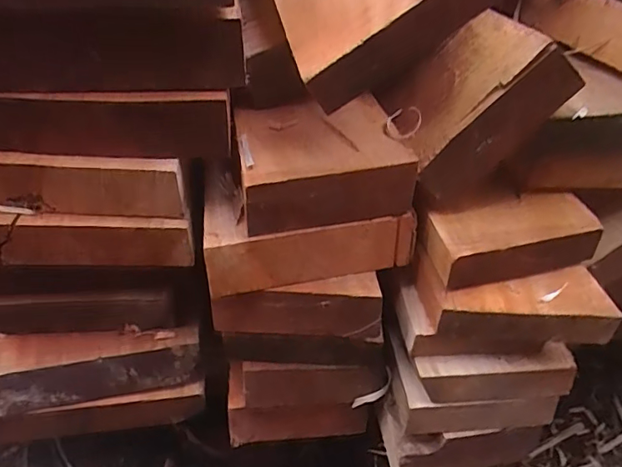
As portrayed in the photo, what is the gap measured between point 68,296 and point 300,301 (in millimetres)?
197

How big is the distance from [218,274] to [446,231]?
163 millimetres

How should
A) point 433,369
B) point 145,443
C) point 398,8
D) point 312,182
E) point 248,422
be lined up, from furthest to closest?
1. point 145,443
2. point 248,422
3. point 433,369
4. point 312,182
5. point 398,8

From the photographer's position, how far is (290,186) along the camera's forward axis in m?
0.337

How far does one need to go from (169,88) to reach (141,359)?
0.750 feet

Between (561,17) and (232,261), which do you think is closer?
(232,261)

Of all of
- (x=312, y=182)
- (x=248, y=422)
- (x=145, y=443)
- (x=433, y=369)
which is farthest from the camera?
(x=145, y=443)

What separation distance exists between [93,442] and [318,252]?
44.0 centimetres

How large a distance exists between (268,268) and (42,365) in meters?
0.212

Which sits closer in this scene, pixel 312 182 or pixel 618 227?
pixel 312 182

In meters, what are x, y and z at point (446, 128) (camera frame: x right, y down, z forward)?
(0.095, -0.073, 0.363)

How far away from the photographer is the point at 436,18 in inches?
11.74

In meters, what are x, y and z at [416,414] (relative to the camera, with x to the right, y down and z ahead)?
(0.081, 0.138, 0.398)

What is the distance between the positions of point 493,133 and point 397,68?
0.264 ft

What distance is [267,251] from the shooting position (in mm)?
358

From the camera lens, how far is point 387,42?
29.7 centimetres

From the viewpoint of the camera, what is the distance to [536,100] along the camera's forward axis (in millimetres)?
345

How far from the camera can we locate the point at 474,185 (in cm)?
37.7

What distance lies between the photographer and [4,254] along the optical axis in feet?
1.247

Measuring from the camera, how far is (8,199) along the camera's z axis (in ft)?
1.197

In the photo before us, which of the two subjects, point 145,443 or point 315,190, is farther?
point 145,443

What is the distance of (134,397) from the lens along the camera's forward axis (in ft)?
1.476

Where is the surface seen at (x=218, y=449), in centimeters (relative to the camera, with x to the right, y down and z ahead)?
(-11.6, 26.9, 64.6)
